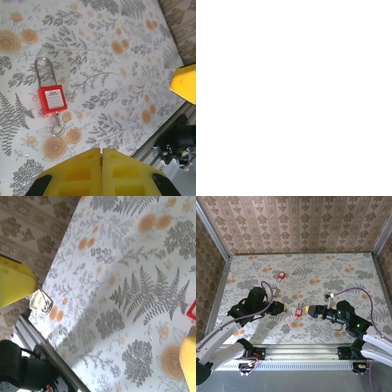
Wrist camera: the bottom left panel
| approach-axis distance from the gripper tips to the key located at (40, 299) | 0.11 m |
| TCP lateral offset to the key located at (40, 299) | left: 0.04 m |
